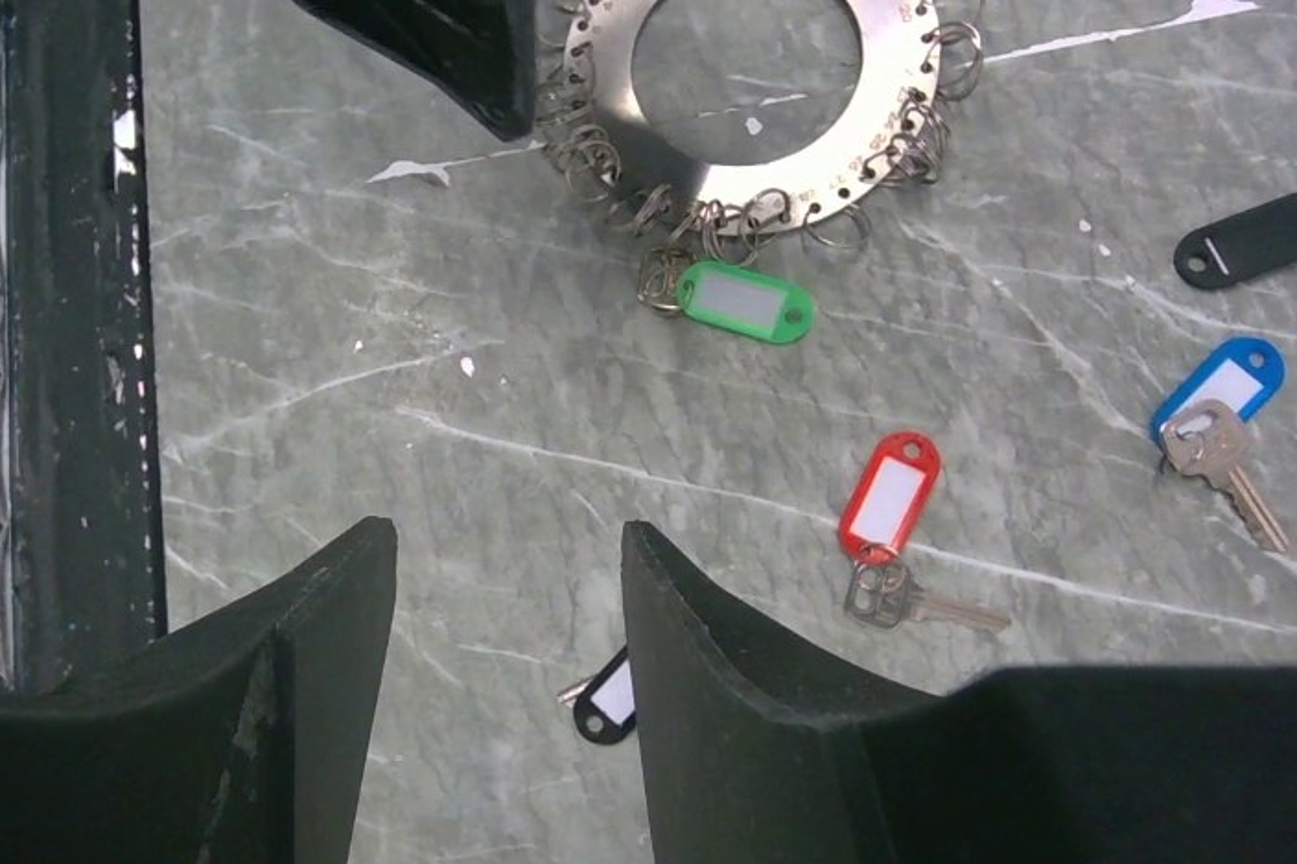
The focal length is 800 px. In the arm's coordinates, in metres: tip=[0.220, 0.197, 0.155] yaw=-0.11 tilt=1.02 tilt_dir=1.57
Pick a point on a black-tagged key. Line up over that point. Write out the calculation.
Black-tagged key: pixel (1244, 247)
Where the gripper would land: (587, 545)
Error right in the picture ≈ 0.225 m
Error up in the picture ≈ 0.100 m
Picture right, in the arm's axes = (cos(yaw), sin(yaw)) = (cos(-0.11), sin(-0.11)) = (0.994, -0.110)
Picture up, in the arm's axes = (-sin(yaw), cos(yaw)) = (0.110, 0.994)
Move = error right × picture right + error up × picture up = 0.225 × (0.994, -0.110) + 0.100 × (0.110, 0.994) = (0.235, 0.075) m
Target = tip + move = (0.220, 0.197) + (0.235, 0.075) = (0.455, 0.272) m
Distance to move = √(0.235² + 0.075²) = 0.247 m
Lined up before moving (within 0.02 m)? 0.247 ≥ 0.02, so no
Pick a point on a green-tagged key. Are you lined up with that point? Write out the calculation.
Green-tagged key: pixel (745, 303)
Where the gripper would land: (587, 545)
Error right in the picture ≈ 0.059 m
Error up in the picture ≈ 0.087 m
Picture right, in the arm's axes = (cos(yaw), sin(yaw)) = (cos(-0.11), sin(-0.11)) = (0.994, -0.110)
Picture up, in the arm's axes = (-sin(yaw), cos(yaw)) = (0.110, 0.994)
Move = error right × picture right + error up × picture up = 0.059 × (0.994, -0.110) + 0.087 × (0.110, 0.994) = (0.068, 0.080) m
Target = tip + move = (0.220, 0.197) + (0.068, 0.080) = (0.288, 0.277) m
Distance to move = √(0.068² + 0.080²) = 0.105 m
Lined up (within 0.02 m)? 0.105 ≥ 0.02, so no
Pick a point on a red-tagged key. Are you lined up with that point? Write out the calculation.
Red-tagged key: pixel (901, 470)
Where the gripper would land: (587, 545)
Error right in the picture ≈ 0.111 m
Error up in the picture ≈ 0.025 m
Picture right, in the arm's axes = (cos(yaw), sin(yaw)) = (cos(-0.11), sin(-0.11)) = (0.994, -0.110)
Picture up, in the arm's axes = (-sin(yaw), cos(yaw)) = (0.110, 0.994)
Move = error right × picture right + error up × picture up = 0.111 × (0.994, -0.110) + 0.025 × (0.110, 0.994) = (0.113, 0.013) m
Target = tip + move = (0.220, 0.197) + (0.113, 0.013) = (0.333, 0.210) m
Distance to move = √(0.113² + 0.013²) = 0.114 m
Lined up (within 0.02 m)? 0.114 ≥ 0.02, so no
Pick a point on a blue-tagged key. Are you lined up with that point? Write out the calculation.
Blue-tagged key: pixel (1238, 378)
Where the gripper would land: (587, 545)
Error right in the picture ≈ 0.219 m
Error up in the picture ≈ 0.055 m
Picture right, in the arm's axes = (cos(yaw), sin(yaw)) = (cos(-0.11), sin(-0.11)) = (0.994, -0.110)
Picture up, in the arm's axes = (-sin(yaw), cos(yaw)) = (0.110, 0.994)
Move = error right × picture right + error up × picture up = 0.219 × (0.994, -0.110) + 0.055 × (0.110, 0.994) = (0.224, 0.031) m
Target = tip + move = (0.220, 0.197) + (0.224, 0.031) = (0.444, 0.228) m
Distance to move = √(0.224² + 0.031²) = 0.226 m
Lined up (within 0.02 m)? 0.226 ≥ 0.02, so no
